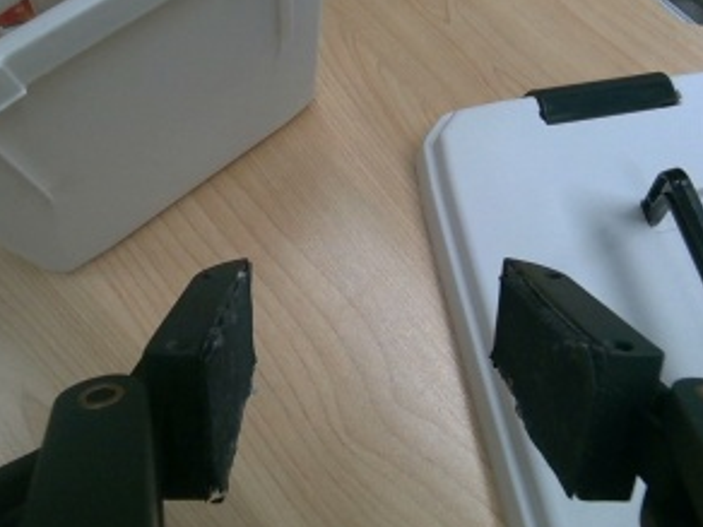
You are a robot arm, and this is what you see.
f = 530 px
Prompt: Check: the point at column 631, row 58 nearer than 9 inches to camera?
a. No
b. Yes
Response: a. No

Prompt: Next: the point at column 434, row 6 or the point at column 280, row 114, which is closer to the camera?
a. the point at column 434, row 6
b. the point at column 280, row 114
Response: b. the point at column 280, row 114

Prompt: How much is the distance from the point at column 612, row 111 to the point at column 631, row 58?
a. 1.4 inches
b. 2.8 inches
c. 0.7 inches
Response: b. 2.8 inches

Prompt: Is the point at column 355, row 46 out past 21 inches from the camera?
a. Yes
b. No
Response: b. No

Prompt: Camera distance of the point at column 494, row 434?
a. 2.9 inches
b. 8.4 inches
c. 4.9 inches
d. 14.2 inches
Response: b. 8.4 inches

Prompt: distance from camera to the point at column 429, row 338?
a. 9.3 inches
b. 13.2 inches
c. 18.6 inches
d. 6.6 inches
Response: a. 9.3 inches

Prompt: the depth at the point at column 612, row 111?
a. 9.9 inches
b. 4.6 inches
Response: a. 9.9 inches

